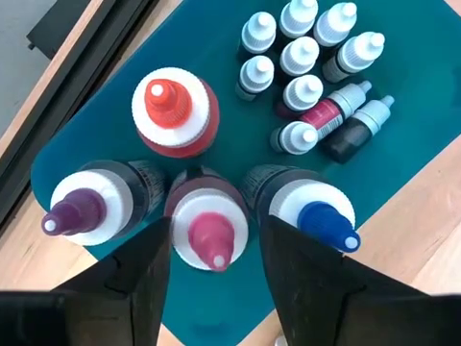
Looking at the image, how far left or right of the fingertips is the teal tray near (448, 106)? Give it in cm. 11.0 cm right
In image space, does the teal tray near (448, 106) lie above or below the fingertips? above
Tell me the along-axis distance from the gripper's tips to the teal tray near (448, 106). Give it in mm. about 51 mm
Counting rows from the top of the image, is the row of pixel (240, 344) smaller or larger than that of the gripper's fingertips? larger
